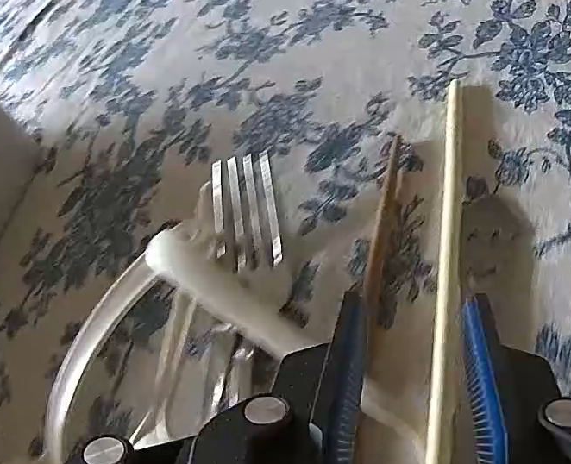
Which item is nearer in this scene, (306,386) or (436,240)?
(306,386)

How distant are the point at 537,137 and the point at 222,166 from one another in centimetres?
12.2

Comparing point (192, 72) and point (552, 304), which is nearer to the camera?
point (552, 304)

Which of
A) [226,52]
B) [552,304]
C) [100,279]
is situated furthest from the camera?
[226,52]

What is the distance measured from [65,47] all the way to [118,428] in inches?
11.37

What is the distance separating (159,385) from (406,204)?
0.106 meters

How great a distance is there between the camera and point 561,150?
0.160 m

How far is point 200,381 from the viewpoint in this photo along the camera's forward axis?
0.172 m

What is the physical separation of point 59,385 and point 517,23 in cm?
24.1

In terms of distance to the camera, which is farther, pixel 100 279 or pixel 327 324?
pixel 100 279

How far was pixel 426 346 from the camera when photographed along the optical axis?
5.82 inches

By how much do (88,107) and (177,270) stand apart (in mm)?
169

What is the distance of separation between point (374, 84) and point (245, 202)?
72 mm

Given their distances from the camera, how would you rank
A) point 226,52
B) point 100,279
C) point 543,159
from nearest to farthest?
point 543,159 → point 100,279 → point 226,52

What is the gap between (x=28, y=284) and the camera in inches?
9.24

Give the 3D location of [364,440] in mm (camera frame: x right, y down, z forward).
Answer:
(20, 59, 141)

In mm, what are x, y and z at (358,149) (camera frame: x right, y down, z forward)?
(27, -31, 195)

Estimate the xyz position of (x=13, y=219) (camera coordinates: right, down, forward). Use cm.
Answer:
(-15.2, -0.3, 26.7)

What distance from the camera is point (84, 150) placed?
0.269 metres

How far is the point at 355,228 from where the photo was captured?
0.178 metres

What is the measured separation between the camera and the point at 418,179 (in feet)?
0.584

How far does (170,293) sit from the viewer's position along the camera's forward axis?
0.644ft

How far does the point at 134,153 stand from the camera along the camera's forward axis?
24.9cm
